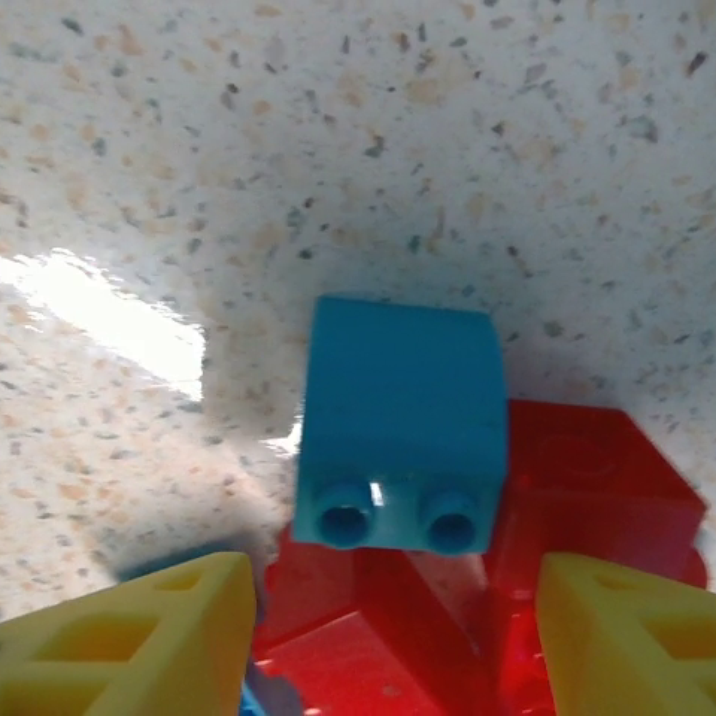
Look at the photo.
Sweeping your eyes across the image from right to left, which do you reach first, the light blue brick at pixel x=406, y=424 or the red bricks at pixel x=595, y=500? Return JSON. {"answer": "the red bricks"}
To set a sponge in the opposite half of the image from the red bricks at pixel x=595, y=500, should the robot put it in the left or right half? Return JSON. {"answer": "left"}
